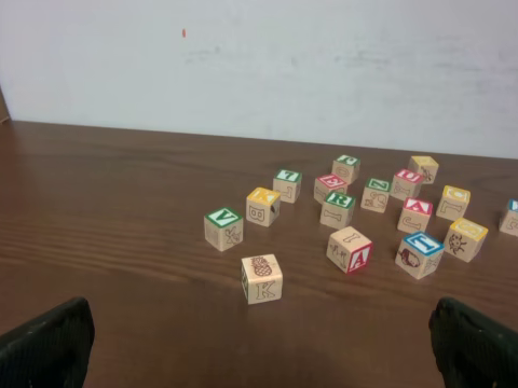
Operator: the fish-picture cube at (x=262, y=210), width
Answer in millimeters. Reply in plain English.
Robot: The span of the fish-picture cube at (x=262, y=210) from edge to edge is 37 millimeters.
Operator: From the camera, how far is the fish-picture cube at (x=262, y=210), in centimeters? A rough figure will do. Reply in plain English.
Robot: From where the picture was taken, the fish-picture cube at (x=262, y=210) is about 39 centimeters away.
